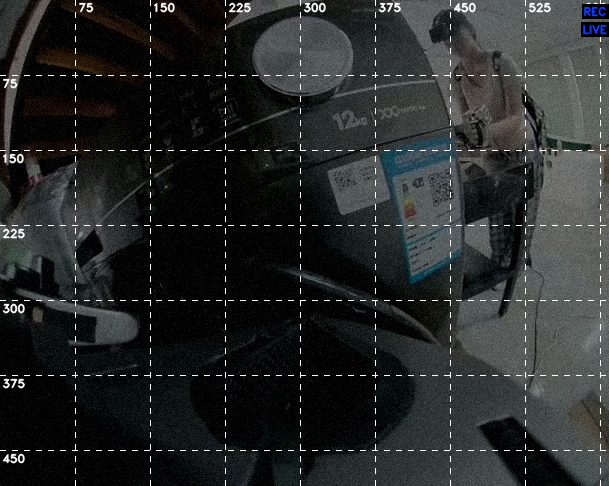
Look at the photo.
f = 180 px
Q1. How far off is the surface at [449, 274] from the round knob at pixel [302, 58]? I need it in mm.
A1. 209

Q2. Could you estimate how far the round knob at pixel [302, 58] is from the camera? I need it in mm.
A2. 78

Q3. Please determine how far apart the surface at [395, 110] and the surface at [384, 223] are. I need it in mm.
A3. 83

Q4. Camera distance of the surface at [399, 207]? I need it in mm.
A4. 125

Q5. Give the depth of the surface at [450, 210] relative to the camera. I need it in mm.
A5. 127

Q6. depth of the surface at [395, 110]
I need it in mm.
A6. 102

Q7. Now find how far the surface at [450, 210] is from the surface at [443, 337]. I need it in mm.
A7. 159

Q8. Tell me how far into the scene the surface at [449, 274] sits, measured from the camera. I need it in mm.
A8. 147

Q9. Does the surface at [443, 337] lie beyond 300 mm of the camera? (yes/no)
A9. No

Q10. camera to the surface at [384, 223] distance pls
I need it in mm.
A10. 128

